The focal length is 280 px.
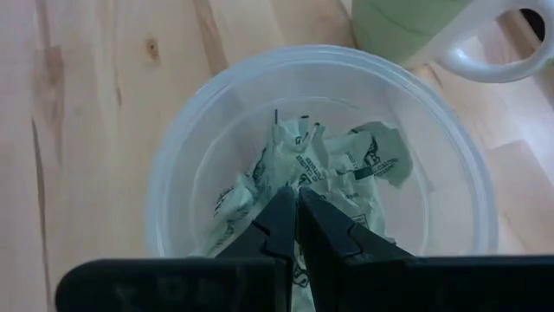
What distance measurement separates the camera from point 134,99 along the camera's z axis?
0.613 ft

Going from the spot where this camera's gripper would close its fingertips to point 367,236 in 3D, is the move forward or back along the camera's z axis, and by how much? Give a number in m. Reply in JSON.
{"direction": "back", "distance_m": 0.039}

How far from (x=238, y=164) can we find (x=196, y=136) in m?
0.028

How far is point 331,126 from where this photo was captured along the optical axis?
118 millimetres

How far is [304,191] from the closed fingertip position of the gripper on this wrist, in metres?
0.008

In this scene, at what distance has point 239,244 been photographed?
64 millimetres

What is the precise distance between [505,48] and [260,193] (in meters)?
0.220

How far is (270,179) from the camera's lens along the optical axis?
0.111m

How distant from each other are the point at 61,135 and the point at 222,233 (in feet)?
0.470

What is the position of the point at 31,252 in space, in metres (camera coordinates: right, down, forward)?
(-0.138, 0.056, 0.158)

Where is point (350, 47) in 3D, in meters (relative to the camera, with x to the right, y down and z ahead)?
(0.054, -0.077, 0.202)

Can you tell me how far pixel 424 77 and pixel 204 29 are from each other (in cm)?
16.0

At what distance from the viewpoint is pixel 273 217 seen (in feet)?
0.264

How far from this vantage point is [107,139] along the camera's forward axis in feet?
0.585

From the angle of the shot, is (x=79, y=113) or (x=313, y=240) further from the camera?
(x=79, y=113)

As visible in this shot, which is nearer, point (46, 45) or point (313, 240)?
point (313, 240)

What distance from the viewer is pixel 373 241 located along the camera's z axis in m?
0.067

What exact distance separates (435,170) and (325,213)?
0.157 feet

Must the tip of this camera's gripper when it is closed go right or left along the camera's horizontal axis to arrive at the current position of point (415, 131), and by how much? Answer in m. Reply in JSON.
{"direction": "right", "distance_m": 0.041}

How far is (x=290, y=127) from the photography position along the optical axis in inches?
4.56

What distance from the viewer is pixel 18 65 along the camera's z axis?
191mm

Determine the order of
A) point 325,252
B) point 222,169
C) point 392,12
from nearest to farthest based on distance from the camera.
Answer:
point 325,252
point 222,169
point 392,12

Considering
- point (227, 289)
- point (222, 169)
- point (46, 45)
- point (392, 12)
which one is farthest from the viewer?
point (46, 45)

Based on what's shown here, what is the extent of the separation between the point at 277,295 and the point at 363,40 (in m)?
0.185

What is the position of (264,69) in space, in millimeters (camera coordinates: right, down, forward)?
(-4, -29, 98)

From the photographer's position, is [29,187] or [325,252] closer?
[325,252]

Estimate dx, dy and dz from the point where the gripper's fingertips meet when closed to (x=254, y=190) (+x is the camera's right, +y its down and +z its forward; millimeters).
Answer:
(-19, -4, 3)
